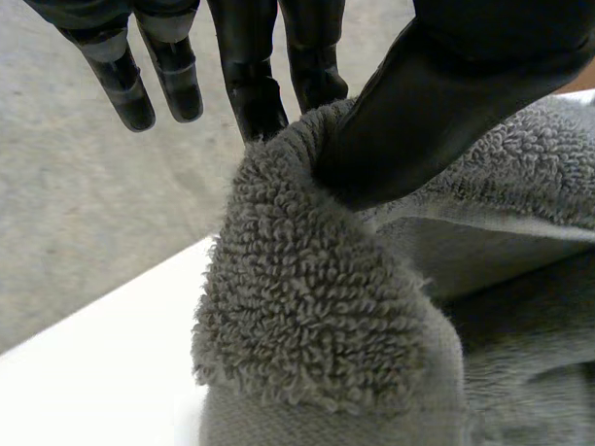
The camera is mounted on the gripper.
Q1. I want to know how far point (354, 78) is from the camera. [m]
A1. approximately 0.86 m

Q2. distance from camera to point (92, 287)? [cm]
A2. approximately 61 cm

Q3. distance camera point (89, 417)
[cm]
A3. approximately 34 cm

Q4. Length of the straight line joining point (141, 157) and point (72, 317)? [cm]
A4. approximately 27 cm

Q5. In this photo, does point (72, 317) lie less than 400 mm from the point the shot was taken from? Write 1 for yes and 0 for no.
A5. 0

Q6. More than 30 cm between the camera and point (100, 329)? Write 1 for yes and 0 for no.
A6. 1

